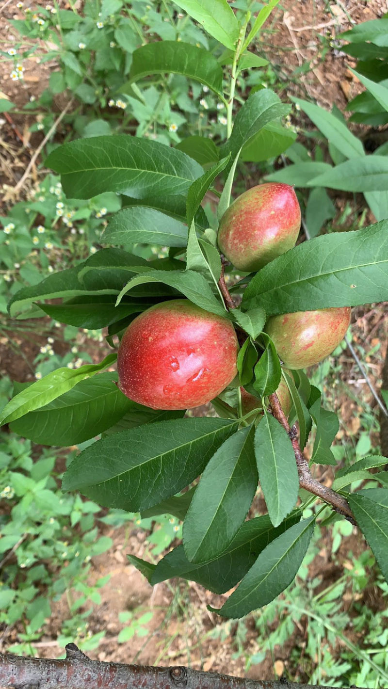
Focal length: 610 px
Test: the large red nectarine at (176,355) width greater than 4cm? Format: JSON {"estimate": true}
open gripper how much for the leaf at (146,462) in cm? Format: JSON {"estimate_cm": 4}
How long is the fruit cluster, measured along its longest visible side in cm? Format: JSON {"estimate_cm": 12}
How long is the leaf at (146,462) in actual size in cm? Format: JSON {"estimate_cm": 9}
